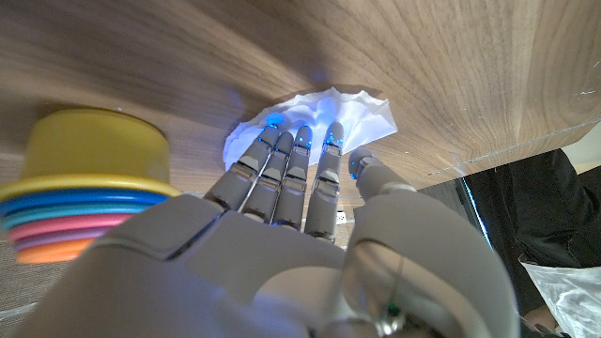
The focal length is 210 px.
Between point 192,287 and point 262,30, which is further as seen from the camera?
point 262,30

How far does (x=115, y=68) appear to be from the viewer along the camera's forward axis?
8.3cm

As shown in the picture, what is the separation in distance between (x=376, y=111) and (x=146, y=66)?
12.2 cm

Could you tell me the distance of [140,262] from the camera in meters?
0.050

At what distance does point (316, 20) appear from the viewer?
8.1 centimetres

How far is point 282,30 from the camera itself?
3.25 inches

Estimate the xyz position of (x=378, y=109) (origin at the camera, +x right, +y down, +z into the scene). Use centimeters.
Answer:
(4.9, -4.0, 13.7)

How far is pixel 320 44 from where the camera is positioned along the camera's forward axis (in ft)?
0.297

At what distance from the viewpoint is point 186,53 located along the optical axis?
0.272ft

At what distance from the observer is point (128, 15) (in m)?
0.069

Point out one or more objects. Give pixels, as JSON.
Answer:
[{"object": "white coffee filter", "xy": [362, 112]}]

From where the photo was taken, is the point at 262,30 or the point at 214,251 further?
the point at 262,30

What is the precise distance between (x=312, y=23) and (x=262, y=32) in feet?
0.065

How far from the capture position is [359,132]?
152mm

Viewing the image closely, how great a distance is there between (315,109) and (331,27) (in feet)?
0.154

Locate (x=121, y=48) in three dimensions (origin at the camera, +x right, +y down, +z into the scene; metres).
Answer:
(-0.067, -0.044, 0.077)

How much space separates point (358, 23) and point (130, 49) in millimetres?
88
